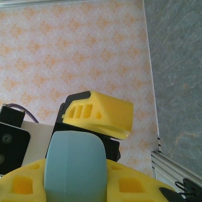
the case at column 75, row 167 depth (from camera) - 6.8 cm
